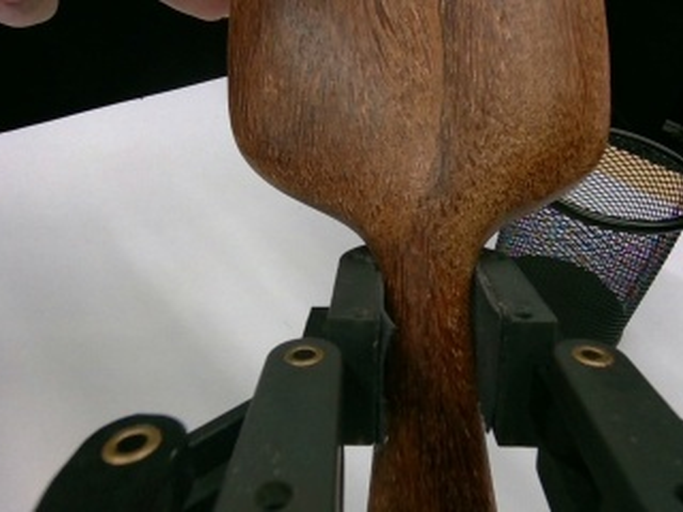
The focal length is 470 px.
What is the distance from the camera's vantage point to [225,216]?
0.341 meters

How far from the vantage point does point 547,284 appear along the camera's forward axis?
216 millimetres

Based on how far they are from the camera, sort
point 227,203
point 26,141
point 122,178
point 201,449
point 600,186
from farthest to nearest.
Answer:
point 26,141
point 122,178
point 227,203
point 600,186
point 201,449

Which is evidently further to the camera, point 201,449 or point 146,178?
point 146,178

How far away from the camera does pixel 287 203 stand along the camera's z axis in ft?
1.154

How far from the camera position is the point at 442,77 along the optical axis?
7.6 centimetres

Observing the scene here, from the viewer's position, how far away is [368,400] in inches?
2.84

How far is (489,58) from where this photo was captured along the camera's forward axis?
77 mm

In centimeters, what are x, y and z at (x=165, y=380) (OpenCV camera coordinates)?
(-8.8, 6.3, 24.2)

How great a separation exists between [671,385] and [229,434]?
0.252 m

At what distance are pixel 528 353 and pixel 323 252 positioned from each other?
0.806 feet

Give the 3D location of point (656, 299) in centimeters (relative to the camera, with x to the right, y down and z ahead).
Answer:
(19.7, 2.7, 27.2)

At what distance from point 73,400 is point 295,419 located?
0.726ft

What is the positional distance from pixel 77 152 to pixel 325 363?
0.415m

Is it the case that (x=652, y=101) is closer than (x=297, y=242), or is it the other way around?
(x=297, y=242)

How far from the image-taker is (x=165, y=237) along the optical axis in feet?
1.064

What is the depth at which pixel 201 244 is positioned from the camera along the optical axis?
31.9 cm
